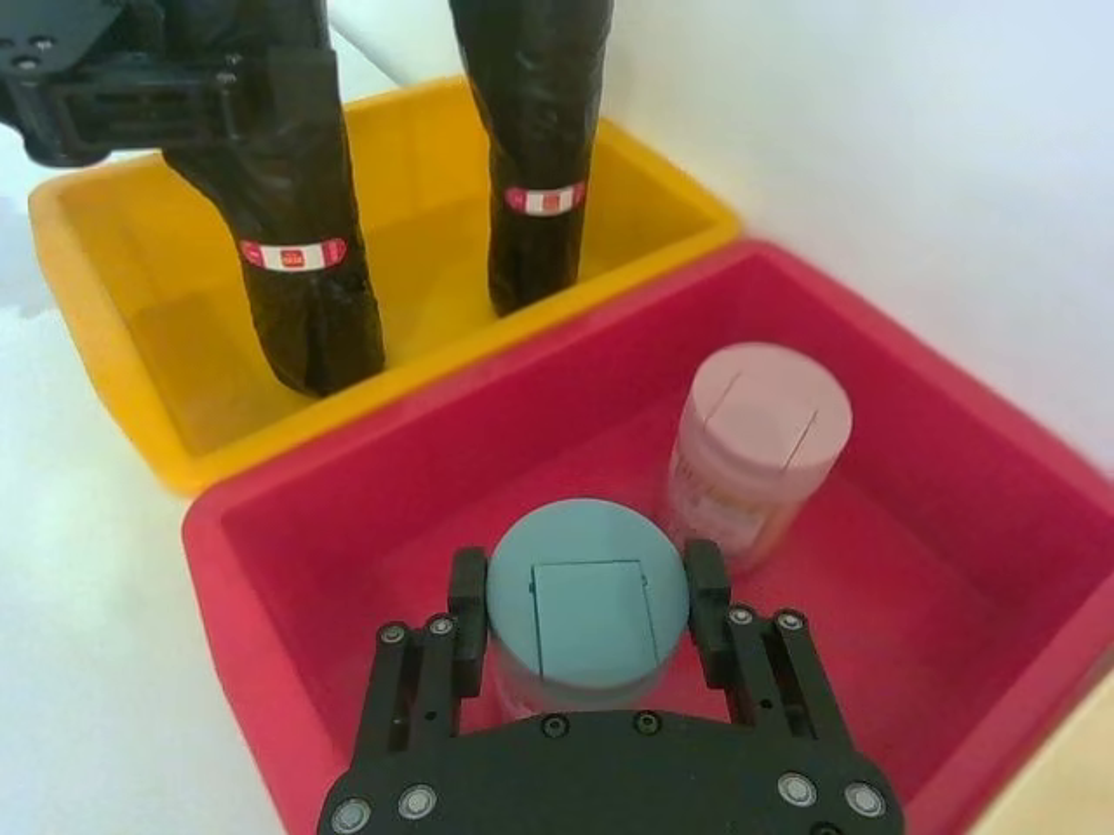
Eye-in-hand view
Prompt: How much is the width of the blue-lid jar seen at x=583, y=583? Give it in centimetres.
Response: That'd be about 4.6 cm.

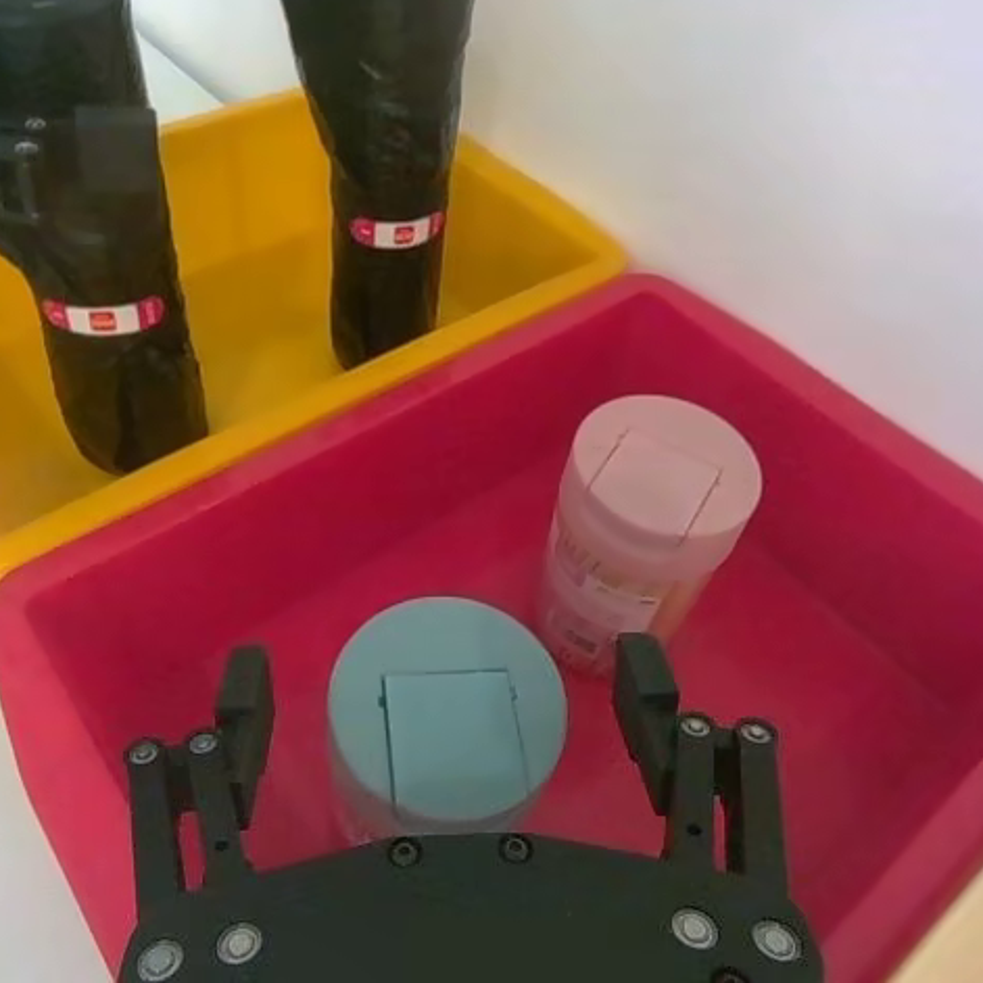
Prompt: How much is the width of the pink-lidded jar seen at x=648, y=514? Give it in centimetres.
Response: That'd be about 4.4 cm.

